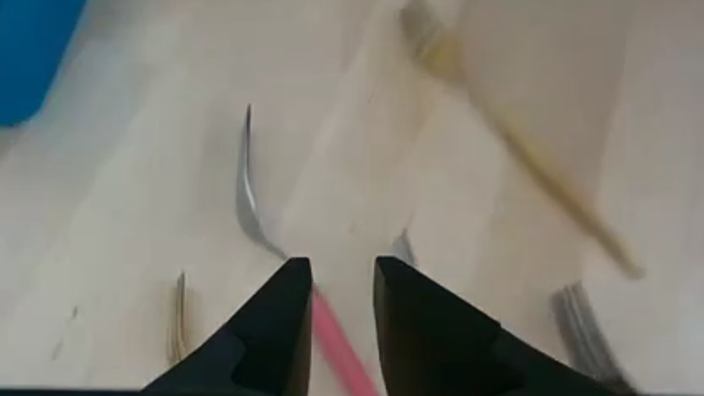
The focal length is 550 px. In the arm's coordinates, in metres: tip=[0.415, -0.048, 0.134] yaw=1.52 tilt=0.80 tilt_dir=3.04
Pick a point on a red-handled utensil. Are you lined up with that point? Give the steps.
Red-handled utensil: at (356, 385)
Where the gripper would land, going straight down: (296, 370)
Offset right in the image ≈ 0.024 m
Offset up in the image ≈ -0.008 m
Image right, in the arm's axes = (cos(yaw), sin(yaw)) = (cos(1.52), sin(1.52)) = (0.051, 0.999)
Image up, in the arm's axes = (-sin(yaw), cos(yaw)) = (-0.999, 0.051)
Move = offset right × image right + offset up × image up = 0.024 × (0.051, 0.999) + (-0.008) × (-0.999, 0.051) = (0.009, 0.024) m
New position = tip + move = (0.415, -0.048) + (0.009, 0.024) = (0.424, -0.024) m
Distance to move = √(0.009² + 0.024²) = 0.026 m
Lined up (within 0.02 m)? 0.026 ≥ 0.02, so no
